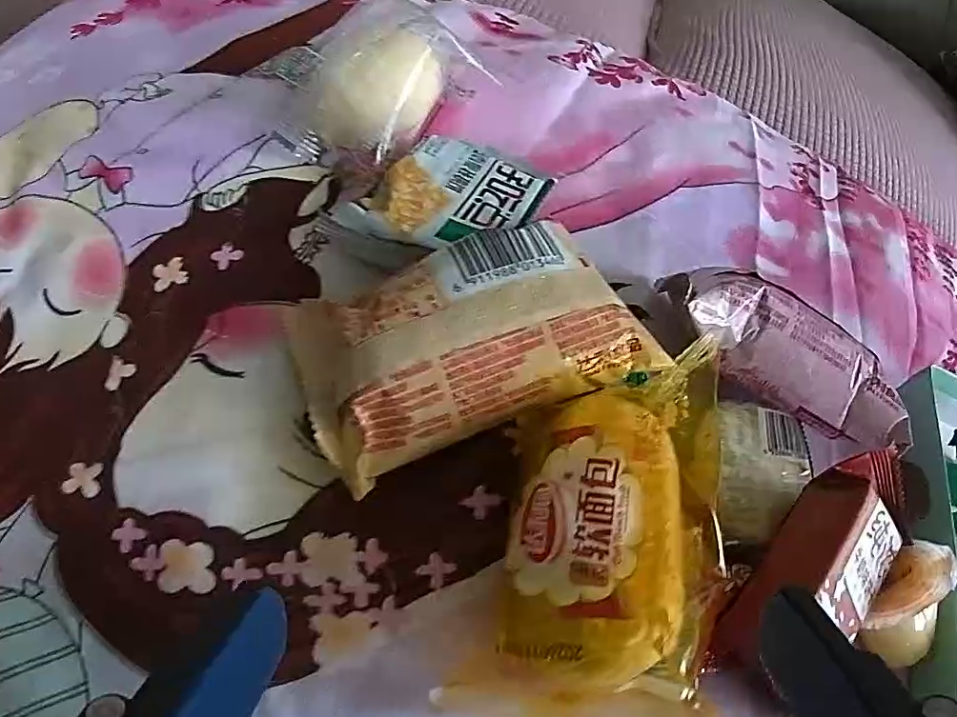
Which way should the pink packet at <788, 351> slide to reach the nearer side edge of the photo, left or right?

right

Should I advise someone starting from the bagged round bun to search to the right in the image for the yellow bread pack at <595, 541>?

yes

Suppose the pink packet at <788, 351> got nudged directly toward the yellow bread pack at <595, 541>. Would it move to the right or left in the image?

left

